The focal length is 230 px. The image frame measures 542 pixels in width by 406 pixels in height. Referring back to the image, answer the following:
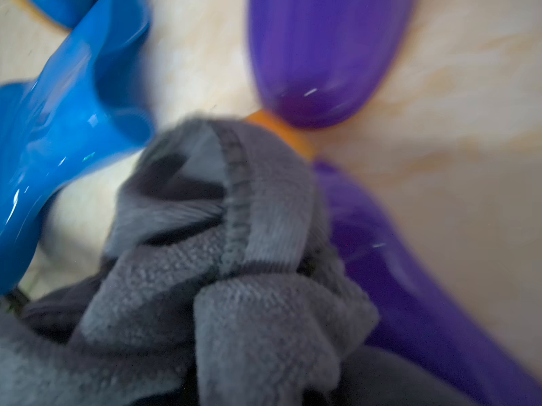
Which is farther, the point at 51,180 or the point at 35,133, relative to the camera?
the point at 51,180

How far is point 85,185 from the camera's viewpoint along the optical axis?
0.788ft

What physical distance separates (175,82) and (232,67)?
2.28 inches

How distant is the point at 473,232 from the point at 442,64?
7.1cm

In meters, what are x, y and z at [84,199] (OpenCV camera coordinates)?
(-0.214, -0.003, 0.242)

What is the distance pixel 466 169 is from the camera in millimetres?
107

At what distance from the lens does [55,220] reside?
0.891ft

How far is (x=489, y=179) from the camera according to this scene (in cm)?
10.4

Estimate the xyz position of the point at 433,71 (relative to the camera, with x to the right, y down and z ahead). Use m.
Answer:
(0.074, -0.057, 0.110)

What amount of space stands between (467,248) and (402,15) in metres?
0.104

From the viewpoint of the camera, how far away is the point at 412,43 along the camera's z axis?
0.112 m

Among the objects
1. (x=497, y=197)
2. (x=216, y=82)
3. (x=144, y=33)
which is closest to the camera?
(x=497, y=197)

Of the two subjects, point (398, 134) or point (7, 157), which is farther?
point (7, 157)

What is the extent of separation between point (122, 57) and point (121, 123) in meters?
0.067

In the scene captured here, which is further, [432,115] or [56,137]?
[56,137]

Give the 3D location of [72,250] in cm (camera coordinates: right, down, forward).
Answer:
(-23.8, 5.3, 25.4)

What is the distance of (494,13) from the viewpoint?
10.1 cm

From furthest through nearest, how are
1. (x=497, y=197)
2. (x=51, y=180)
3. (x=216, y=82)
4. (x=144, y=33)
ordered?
(x=51, y=180), (x=144, y=33), (x=216, y=82), (x=497, y=197)

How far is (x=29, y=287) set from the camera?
1.006 feet

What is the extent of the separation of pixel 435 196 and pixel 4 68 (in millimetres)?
637

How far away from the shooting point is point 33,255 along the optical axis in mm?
299

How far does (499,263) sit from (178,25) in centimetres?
24.3

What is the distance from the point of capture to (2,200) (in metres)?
0.227
